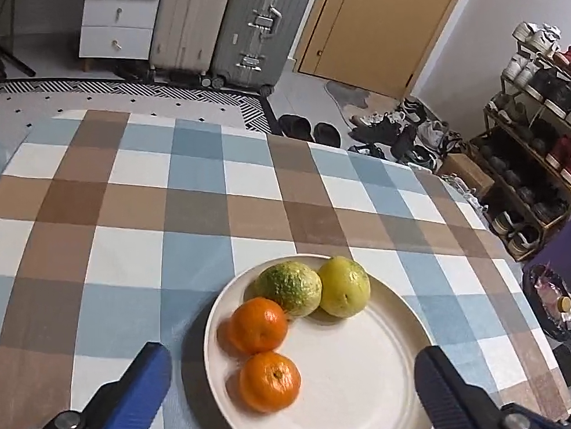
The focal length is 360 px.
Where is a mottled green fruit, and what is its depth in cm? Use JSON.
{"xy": [290, 283], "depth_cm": 29.5}
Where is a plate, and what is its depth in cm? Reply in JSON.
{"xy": [358, 422], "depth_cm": 27.7}
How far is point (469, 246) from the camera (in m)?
0.540
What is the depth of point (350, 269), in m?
0.322
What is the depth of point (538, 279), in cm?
95.8
